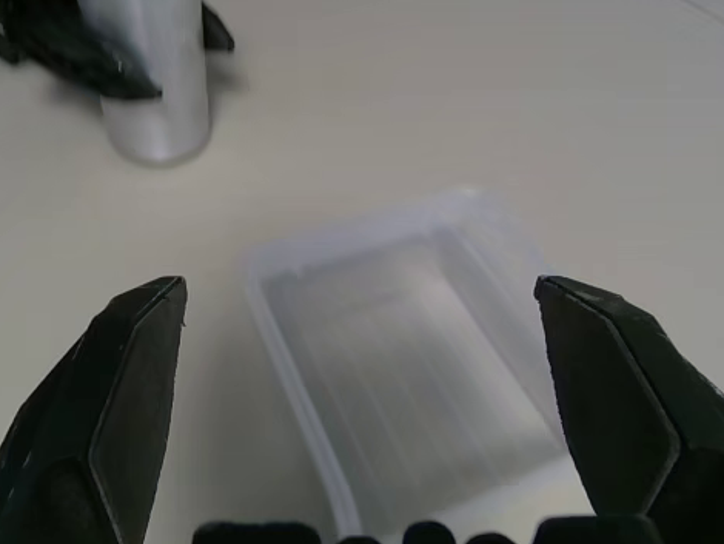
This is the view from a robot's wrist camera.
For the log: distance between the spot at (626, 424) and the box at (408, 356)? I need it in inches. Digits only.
6.0

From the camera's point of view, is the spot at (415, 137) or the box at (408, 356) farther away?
spot at (415, 137)

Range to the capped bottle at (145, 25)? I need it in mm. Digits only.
260

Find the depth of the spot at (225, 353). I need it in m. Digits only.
0.232

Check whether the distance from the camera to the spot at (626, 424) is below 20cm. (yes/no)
Yes.

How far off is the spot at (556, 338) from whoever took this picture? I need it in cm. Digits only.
11.7

